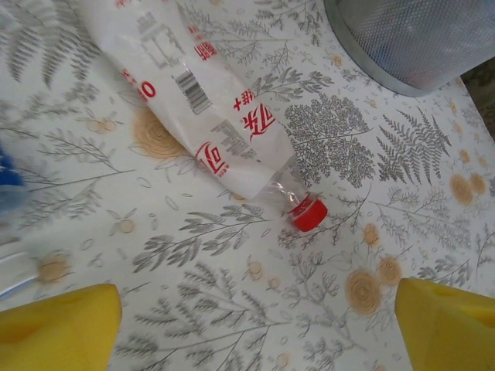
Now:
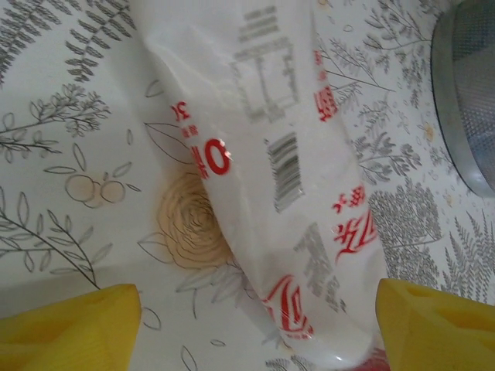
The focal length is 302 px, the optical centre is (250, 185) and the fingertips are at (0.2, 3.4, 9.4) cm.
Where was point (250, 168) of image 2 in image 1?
[167, 91]
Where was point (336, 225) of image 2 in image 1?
[241, 118]
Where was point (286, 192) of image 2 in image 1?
[199, 104]
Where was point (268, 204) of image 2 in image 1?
[187, 109]
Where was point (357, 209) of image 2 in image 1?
[250, 105]
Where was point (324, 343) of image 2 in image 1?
[238, 172]
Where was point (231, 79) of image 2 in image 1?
[142, 51]
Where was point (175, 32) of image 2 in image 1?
[111, 39]
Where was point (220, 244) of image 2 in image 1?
[175, 145]
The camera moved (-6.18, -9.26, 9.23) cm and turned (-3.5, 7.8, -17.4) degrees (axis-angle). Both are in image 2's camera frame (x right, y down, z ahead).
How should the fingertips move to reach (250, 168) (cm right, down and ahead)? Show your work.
Match in image 1: (167, 91)
Lens distortion: small
Corrected for the turn = (167, 91) rotated by (3.5, -7.8, 17.4) degrees = (157, 38)
Disparity in y = 38 − 168 = -130 px
Pixels from centre = 38 − 185 = -147 px
Depth = (focal length × move down − pixels from centre × move ahead) ÷ disparity = (302 × (-9.26) − (-147) × 9.23) ÷ (-130) = (-2796.52 − (-1356.81)) ÷ (-130) = -1439.71 ÷ (-130) = 11.1 cm
Right of the camera = (x − centre x) × depth ÷ focal length = (250 − 250) × 11.1 ÷ 302 = 0.0 cm
Down from the camera = (y − centre y) × depth ÷ focal length = (168 − 185) × 11.1 ÷ 302 = -0.6 cm
From the fingertips = (right, down, depth) − fingertips = (0.0, -0.6, 11.1) − (0.2, 3.4, 9.4) = (-0.2, -4.0, 1.7) cm
Between the fingers? no
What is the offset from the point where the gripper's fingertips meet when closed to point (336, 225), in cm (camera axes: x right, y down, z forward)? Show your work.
Match in image 1: (241, 118)
Lens distortion: small
Corrected for the turn = (241, 118) rotated by (3.5, -7.8, 17.4) degrees = (224, 92)
Disparity in y = 92 − 225 = -133 px
Pixels from centre = 92 − 185 = -93 px
Depth = (focal length × move down − pixels from centre × move ahead) ÷ disparity = (302 × (-9.26) − (-93) × 9.23) ÷ (-133) = (-2796.52 − (-858.39)) ÷ (-133) = -1938.13 ÷ (-133) = 14.6 cm
Right of the camera = (x − centre x) × depth ÷ focal length = (336 − 250) × 14.6 ÷ 302 = 4.2 cm
Down from the camera = (y − centre y) × depth ÷ focal length = (225 − 185) × 14.6 ÷ 302 = 1.9 cm
From the fingertips = (right, down, depth) − fingertips = (4.2, 1.9, 14.6) − (0.2, 3.4, 9.4) = (4.0, -1.5, 5.2) cm
Between the fingers? no
